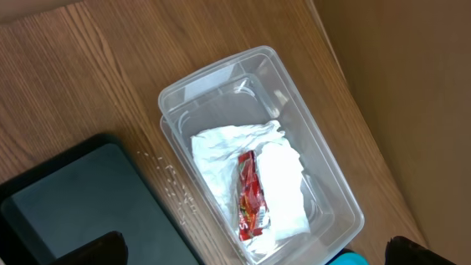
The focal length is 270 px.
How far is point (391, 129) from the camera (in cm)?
52.9
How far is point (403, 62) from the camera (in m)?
0.45
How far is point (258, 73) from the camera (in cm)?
46.6
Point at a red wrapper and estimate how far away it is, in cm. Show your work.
Location: (253, 214)
Endpoints: (251, 150), (254, 236)
Apparent size = √((254 − 251)² + (236 − 150)²) = 86 px
Real size ≈ 13.0 cm
Distance from the camera = focal length × real size ÷ apparent size = 270 × 13.0 ÷ 86 = 40.8 cm
